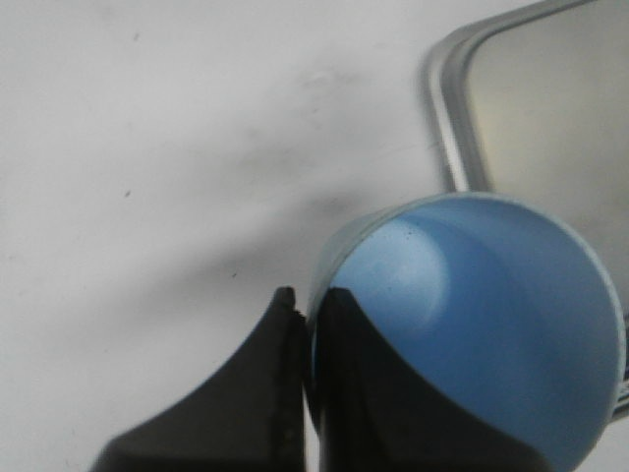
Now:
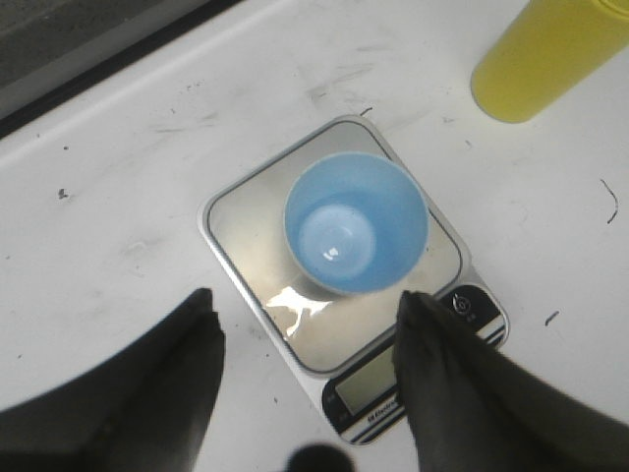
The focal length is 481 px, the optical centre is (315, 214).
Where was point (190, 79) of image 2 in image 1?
out of view
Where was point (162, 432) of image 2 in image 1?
on the gripper
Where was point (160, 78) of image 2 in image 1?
out of view
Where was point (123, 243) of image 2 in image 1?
[302, 68]
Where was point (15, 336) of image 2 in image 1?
[128, 161]
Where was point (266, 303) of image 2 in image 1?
hidden
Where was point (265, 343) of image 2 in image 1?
hidden
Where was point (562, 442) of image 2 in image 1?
on the gripper
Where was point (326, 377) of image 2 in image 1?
hidden
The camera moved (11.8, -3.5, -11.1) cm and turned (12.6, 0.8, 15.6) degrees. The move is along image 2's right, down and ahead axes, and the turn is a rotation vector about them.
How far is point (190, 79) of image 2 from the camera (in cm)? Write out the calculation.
Same point in image 1: out of view, so can't triangulate
Depth by eye ≈ 38.2 cm
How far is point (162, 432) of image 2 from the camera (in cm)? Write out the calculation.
Same point in image 1: it moves with the camera, so can't triangulate
Depth by eye ≈ 8.2 cm
